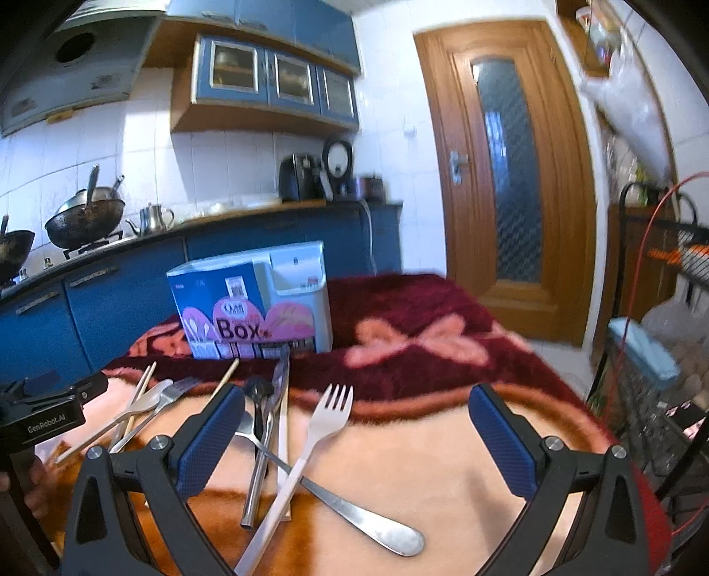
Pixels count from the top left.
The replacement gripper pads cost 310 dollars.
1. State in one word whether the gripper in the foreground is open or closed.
Open
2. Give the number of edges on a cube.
12 edges
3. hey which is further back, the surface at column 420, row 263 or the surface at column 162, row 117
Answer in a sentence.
Between the surface at column 420, row 263 and the surface at column 162, row 117, the greater distance from the camera belongs to the surface at column 420, row 263.
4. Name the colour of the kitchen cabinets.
Blue with brown wood trim
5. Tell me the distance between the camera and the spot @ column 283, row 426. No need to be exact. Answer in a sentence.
The camera's distance to the spot @ column 283, row 426 comes out to 18 centimetres.
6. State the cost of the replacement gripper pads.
The replacement gripper pads cost 310 dollars.
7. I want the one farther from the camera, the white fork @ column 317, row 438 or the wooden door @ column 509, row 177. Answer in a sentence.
Given the white fork @ column 317, row 438 and the wooden door @ column 509, row 177, the farther one from the lens is the wooden door.
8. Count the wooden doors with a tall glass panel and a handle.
There is one wooden door with a tall glass panel and a handle.
